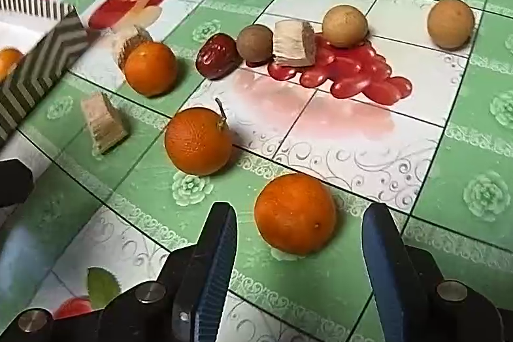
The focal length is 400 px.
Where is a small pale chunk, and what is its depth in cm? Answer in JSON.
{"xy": [293, 42], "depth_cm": 20.6}
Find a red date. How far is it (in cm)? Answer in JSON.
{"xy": [216, 55], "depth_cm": 22.2}
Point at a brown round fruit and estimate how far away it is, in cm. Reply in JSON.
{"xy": [254, 43], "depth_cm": 21.7}
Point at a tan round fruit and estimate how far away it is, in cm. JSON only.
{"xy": [344, 25], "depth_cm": 21.0}
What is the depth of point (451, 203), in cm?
15.4
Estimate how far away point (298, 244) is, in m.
0.14
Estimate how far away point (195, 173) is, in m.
0.18
